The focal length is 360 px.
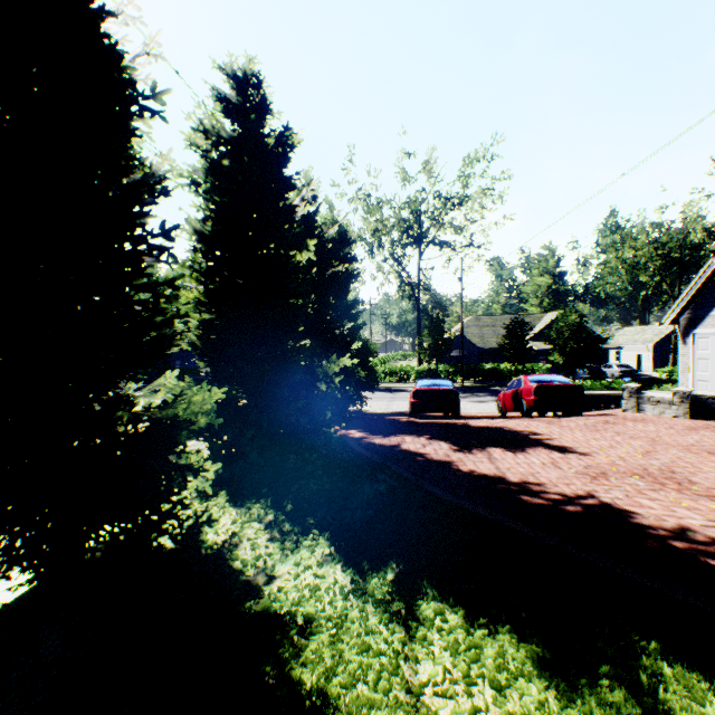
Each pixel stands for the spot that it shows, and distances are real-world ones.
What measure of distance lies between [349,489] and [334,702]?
3.13 m

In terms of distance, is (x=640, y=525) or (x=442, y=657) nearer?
(x=442, y=657)

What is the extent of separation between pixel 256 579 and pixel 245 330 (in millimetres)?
6465

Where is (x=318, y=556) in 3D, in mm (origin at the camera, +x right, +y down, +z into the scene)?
(-517, 2676, 4797)

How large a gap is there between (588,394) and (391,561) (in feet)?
53.2

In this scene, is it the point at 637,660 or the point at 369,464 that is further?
the point at 369,464

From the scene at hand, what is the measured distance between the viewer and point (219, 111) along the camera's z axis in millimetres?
9898

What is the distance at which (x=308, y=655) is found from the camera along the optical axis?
3.37 m

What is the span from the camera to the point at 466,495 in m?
5.77

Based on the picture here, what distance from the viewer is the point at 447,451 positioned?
811cm

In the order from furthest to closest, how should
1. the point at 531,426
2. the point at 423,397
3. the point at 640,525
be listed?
the point at 423,397, the point at 531,426, the point at 640,525

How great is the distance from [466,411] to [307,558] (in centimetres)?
1819

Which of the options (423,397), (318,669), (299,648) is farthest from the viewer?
(423,397)

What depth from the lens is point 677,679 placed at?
2.64 m

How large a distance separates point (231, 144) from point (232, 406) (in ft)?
22.1

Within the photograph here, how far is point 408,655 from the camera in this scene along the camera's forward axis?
10.4 feet

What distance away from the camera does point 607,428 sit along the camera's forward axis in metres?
9.84

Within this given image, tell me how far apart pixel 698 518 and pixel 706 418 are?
7726mm

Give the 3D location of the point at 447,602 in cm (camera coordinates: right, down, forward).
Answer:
(95, 260, 378)

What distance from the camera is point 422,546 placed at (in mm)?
4582

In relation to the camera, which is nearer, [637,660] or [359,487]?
[637,660]

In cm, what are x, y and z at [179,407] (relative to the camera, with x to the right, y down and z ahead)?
(-278, 78, 558)

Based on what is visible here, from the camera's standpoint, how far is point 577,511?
5.14 m
